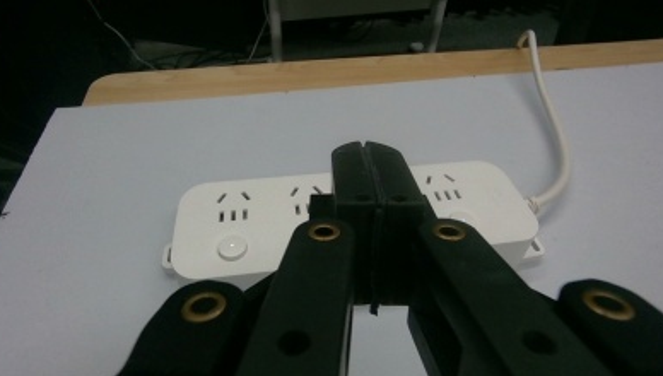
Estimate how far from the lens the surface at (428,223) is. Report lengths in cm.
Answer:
About 8.0 centimeters.
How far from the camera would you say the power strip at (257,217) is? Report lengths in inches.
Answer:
About 8.1 inches.
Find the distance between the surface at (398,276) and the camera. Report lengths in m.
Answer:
About 0.087 meters.
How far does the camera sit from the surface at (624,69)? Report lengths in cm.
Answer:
About 44.1 centimeters.
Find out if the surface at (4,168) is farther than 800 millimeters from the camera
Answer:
Yes.
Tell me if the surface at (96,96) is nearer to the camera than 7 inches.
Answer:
No.
